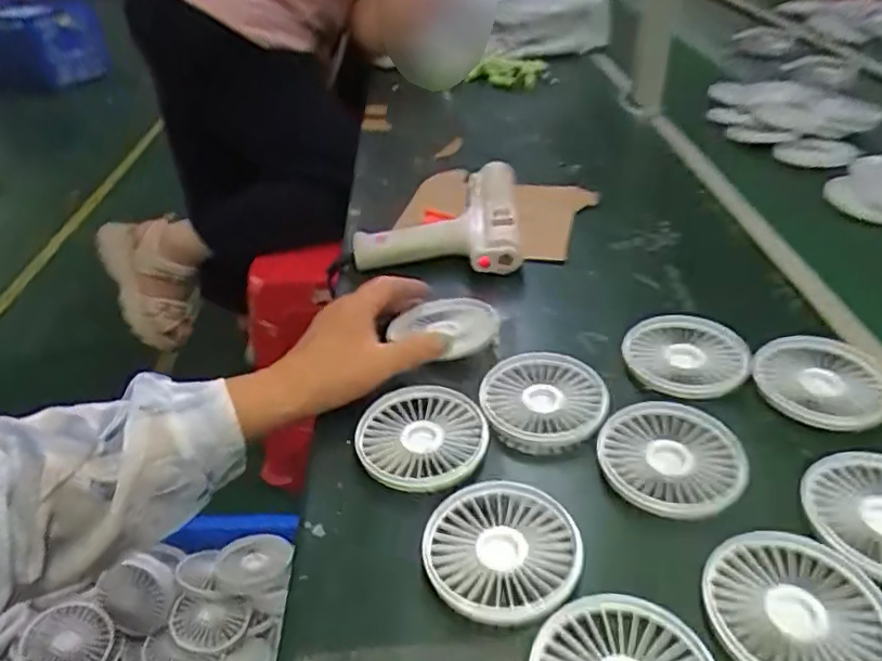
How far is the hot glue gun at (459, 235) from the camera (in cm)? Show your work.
Edges: (353, 235), (520, 235)
Real span ≈ 17.7 cm
Span in pixels = 520 - 353 = 167 px
Focal length ≈ 660 px
Distance from the camera = focal length × real span / span in pixels = 660 × 17.7 / 167 = 70.0 cm
